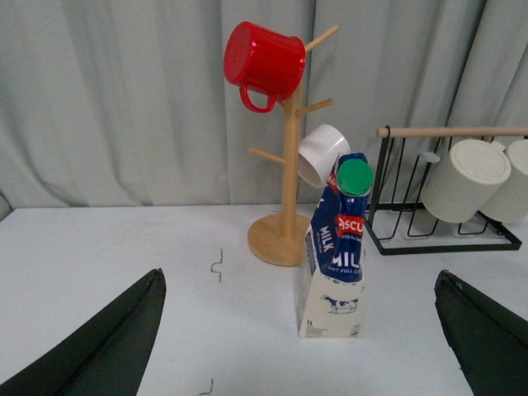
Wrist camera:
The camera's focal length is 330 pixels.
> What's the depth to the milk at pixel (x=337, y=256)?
0.295 metres
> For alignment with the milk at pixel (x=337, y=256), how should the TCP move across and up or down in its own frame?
Right by 0.057 metres and down by 0.120 metres
